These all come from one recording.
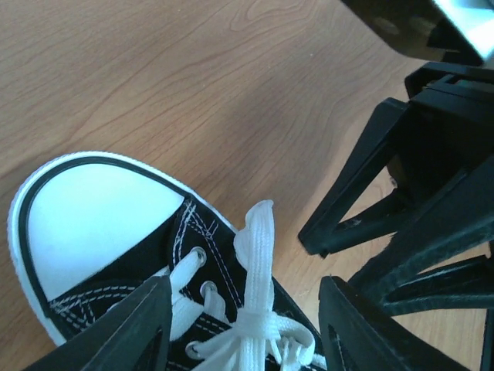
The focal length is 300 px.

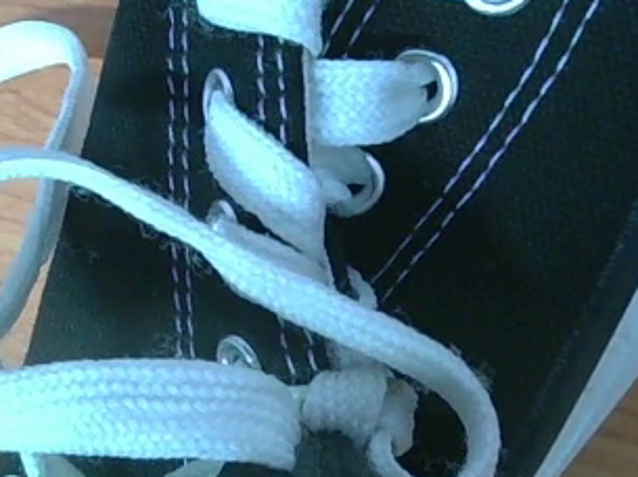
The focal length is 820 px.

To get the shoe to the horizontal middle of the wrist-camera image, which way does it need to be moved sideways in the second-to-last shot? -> right
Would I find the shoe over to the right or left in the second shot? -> right
